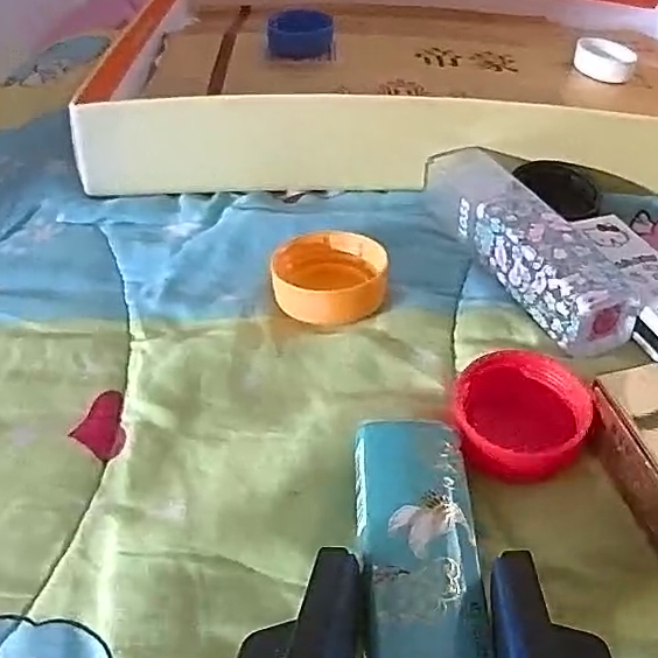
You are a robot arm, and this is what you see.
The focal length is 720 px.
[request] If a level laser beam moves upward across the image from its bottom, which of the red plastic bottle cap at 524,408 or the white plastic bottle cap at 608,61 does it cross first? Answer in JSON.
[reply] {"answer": "the red plastic bottle cap"}
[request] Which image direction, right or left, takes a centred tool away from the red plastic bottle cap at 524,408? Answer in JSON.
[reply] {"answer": "left"}
